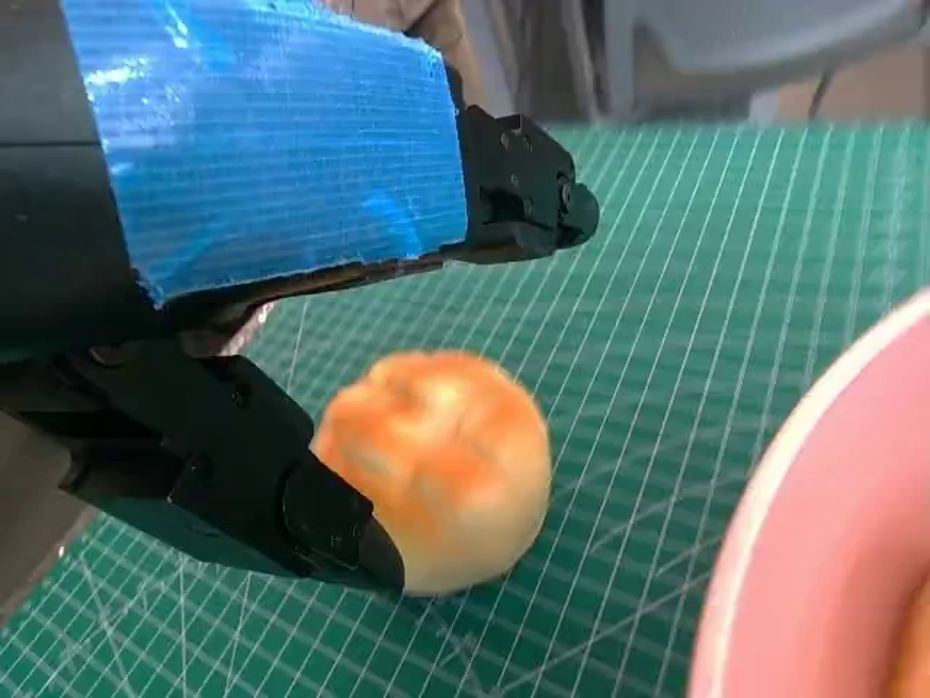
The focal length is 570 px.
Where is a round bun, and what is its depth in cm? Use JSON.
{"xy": [433, 466], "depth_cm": 15.0}
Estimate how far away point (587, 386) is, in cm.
20.6
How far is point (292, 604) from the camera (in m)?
0.185
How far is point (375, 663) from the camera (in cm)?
16.5
